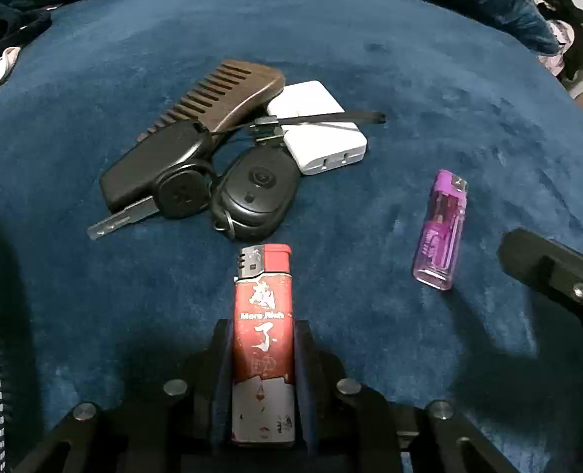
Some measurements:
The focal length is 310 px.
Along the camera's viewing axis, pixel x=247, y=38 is 9.4 in out.
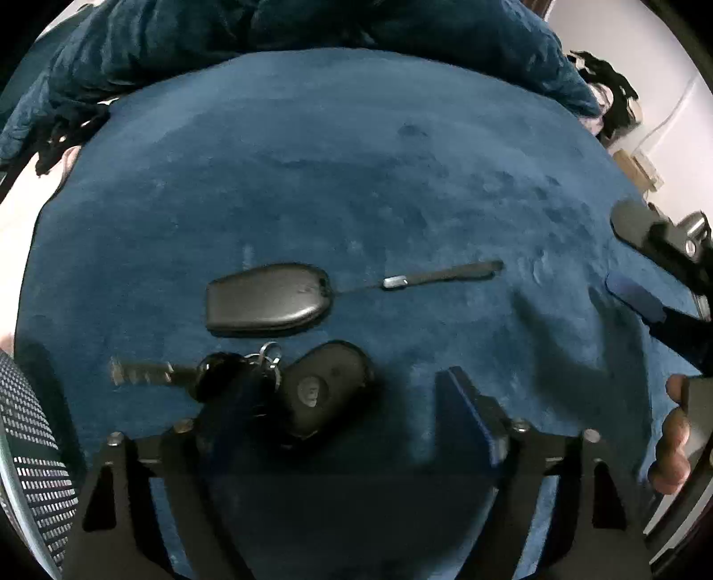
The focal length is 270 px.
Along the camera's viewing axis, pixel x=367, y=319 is 5.2 in out.
